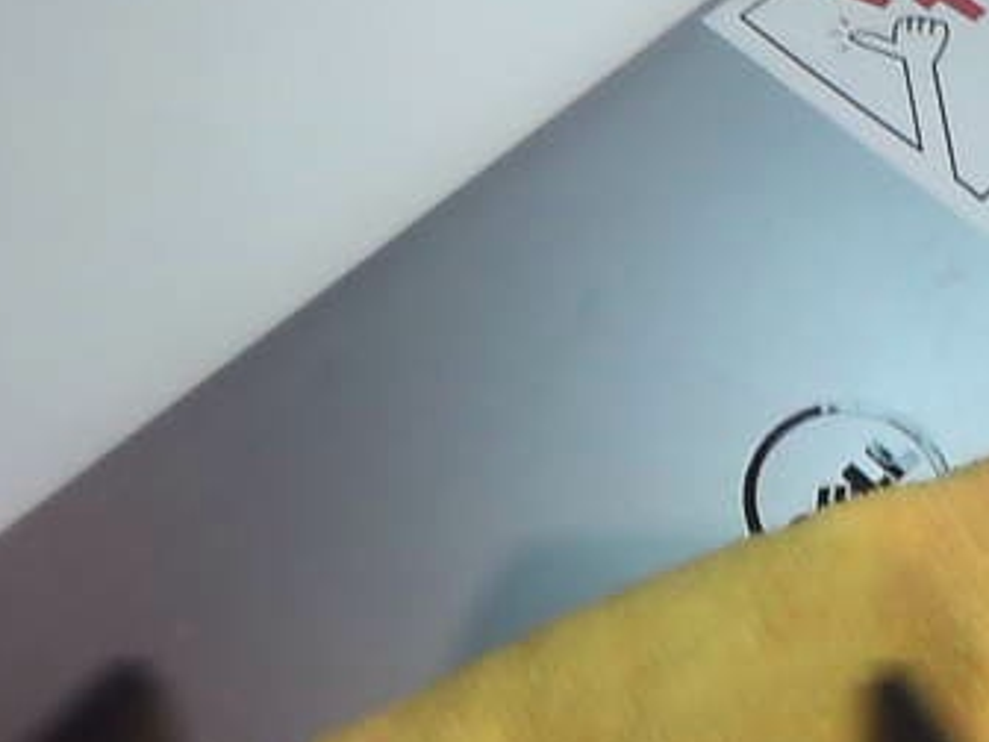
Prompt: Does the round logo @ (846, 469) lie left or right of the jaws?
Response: For the round logo @ (846, 469), it's right.

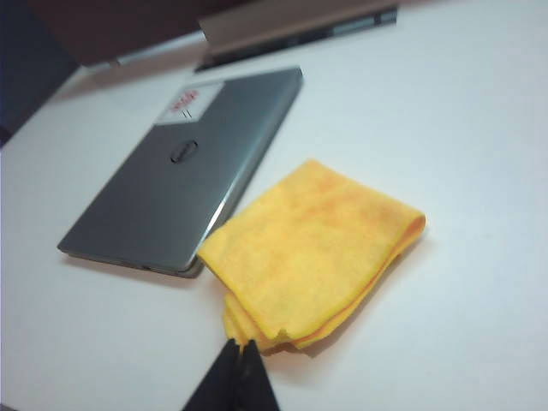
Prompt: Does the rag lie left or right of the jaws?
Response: For the rag, it's right.

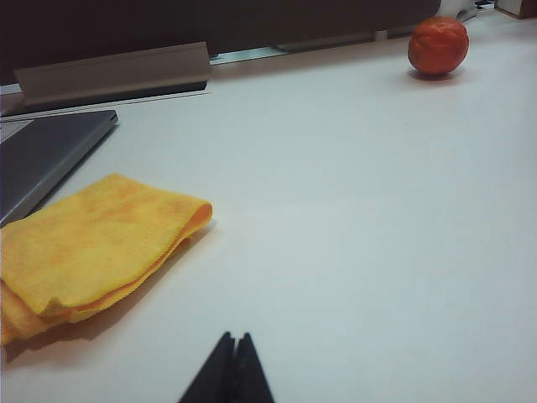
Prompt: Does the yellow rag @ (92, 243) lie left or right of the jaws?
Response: For the yellow rag @ (92, 243), it's left.

